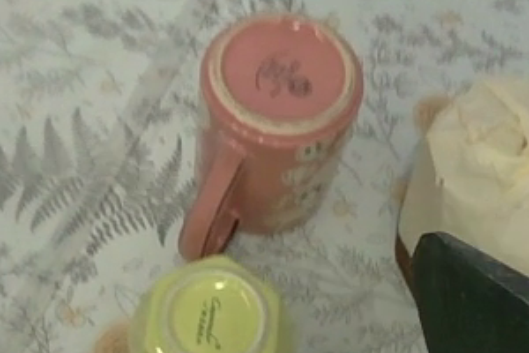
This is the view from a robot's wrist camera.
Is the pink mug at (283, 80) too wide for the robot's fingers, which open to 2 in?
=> Yes.
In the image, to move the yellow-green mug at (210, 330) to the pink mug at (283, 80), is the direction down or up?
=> Up.
